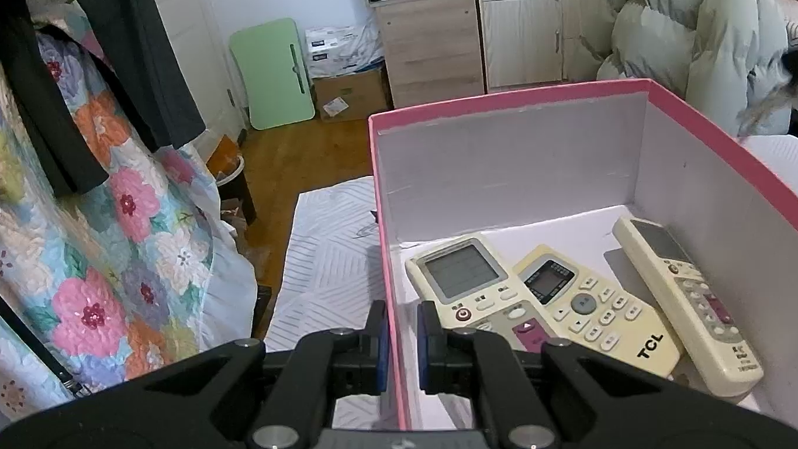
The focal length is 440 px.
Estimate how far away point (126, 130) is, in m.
0.81
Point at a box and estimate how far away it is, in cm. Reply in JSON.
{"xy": [351, 97], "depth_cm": 210.7}
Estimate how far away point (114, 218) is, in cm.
76.9
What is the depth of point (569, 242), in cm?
30.1
